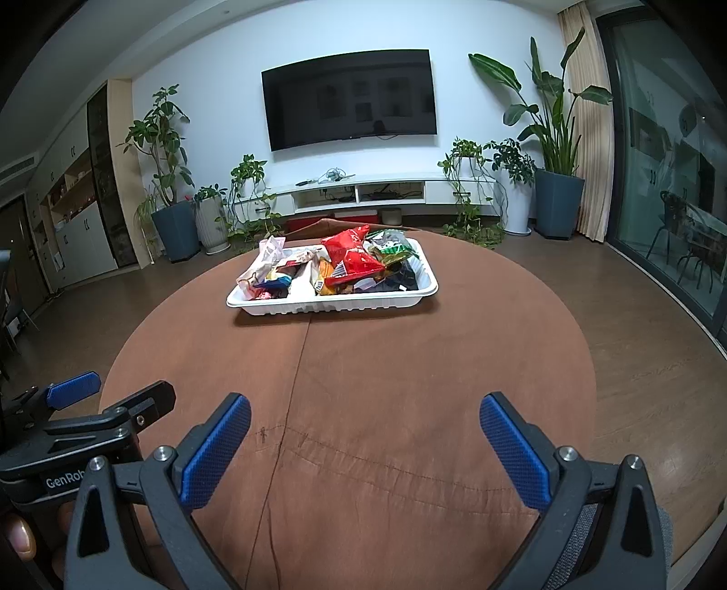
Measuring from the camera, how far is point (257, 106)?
66.49 inches

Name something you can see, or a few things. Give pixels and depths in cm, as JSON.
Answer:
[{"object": "table", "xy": [364, 386], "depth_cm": 23.9}, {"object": "wall TV", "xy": [350, 98], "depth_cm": 166.1}, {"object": "tray", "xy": [332, 307], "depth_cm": 34.4}, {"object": "low white cabinet", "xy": [364, 193], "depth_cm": 203.0}]

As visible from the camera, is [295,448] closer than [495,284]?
Yes

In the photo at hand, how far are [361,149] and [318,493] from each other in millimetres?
2245

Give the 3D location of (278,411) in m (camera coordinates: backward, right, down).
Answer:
(-0.222, -0.075, 0.084)

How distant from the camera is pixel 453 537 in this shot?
0.119m

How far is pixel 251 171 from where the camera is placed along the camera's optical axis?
1.856 meters

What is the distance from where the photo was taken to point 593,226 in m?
1.717

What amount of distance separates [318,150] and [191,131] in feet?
4.159

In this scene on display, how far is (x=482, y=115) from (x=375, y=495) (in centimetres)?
241.4

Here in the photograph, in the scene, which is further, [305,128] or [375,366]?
[305,128]

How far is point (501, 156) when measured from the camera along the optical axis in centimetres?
162.2

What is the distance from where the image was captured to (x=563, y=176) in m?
1.469

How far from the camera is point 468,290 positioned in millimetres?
359

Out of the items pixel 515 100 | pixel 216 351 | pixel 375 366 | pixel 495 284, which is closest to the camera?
pixel 375 366

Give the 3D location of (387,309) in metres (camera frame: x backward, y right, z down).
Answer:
(-0.341, 0.027, -0.005)

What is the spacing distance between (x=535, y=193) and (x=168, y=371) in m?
2.465

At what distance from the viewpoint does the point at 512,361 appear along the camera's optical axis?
23.9 centimetres
